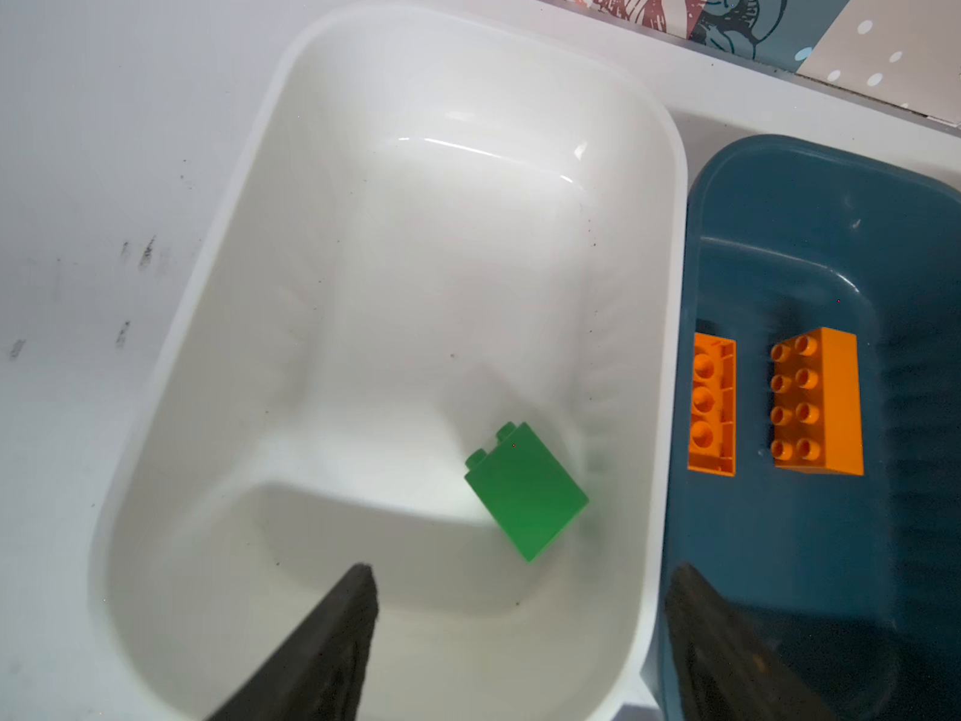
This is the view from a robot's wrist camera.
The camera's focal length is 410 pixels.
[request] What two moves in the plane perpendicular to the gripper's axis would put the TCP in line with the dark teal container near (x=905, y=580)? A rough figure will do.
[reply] Right by 19 cm, down by 10 cm
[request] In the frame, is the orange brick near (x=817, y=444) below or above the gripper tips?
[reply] Above
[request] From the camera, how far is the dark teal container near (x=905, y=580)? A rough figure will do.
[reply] 20 cm
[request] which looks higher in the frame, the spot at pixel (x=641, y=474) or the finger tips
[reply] The spot at pixel (x=641, y=474)
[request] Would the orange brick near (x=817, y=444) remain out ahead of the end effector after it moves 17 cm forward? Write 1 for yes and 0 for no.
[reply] 0
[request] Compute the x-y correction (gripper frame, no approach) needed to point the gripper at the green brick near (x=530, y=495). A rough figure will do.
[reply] Right by 1 cm, down by 3 cm
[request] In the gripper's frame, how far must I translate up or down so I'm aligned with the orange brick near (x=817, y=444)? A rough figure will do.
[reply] Down by 3 cm
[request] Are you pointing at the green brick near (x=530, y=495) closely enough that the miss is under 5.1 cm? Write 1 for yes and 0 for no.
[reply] 1
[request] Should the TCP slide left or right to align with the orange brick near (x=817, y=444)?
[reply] Right
